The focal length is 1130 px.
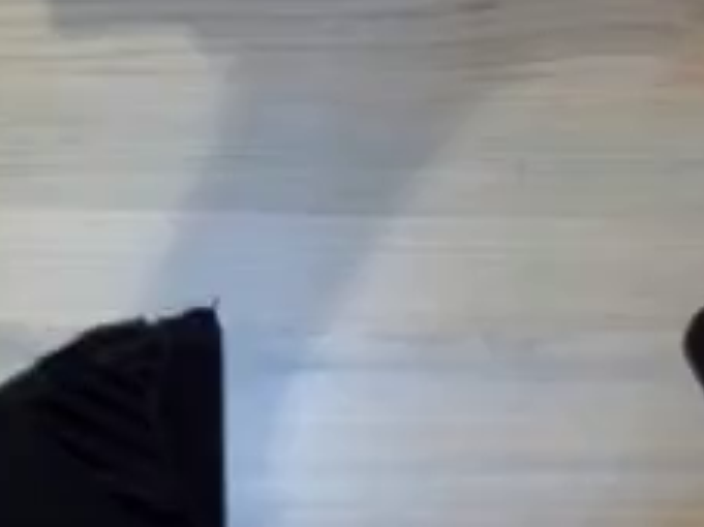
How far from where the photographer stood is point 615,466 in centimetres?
42.0

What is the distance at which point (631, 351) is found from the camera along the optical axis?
38.2cm

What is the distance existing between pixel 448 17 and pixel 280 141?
0.055 m

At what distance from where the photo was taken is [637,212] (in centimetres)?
34.4

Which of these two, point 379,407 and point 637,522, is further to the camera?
point 637,522

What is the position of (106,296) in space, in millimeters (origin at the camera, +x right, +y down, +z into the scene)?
(-75, 10, 339)

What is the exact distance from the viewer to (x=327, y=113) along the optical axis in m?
0.307

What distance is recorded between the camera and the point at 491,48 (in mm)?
301

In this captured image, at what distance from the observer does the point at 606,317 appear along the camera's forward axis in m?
0.371

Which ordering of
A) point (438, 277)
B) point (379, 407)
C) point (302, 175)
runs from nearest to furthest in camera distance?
point (302, 175), point (438, 277), point (379, 407)

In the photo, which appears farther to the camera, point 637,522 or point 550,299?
point 637,522

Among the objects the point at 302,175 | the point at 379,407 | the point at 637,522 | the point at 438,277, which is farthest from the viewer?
the point at 637,522

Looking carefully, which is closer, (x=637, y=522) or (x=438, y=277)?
(x=438, y=277)

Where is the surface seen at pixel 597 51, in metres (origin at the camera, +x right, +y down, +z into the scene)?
(0.063, -0.055, 0.306)

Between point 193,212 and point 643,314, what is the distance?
0.148 meters

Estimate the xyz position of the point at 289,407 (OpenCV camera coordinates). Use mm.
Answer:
(-21, 49, 381)

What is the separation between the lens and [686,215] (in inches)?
13.66

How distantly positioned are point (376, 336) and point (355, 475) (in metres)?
0.069

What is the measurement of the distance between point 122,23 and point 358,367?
0.475 ft

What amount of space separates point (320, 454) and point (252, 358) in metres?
0.055

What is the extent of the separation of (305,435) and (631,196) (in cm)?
13.4

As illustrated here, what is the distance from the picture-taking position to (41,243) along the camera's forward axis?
0.323 meters

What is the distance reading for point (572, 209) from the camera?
340mm
